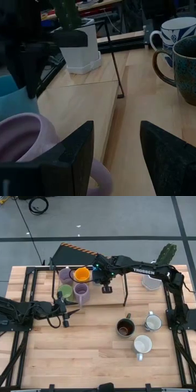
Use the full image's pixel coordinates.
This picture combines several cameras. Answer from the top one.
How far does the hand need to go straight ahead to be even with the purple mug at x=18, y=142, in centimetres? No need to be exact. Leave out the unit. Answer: 7
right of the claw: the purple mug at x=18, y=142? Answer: No
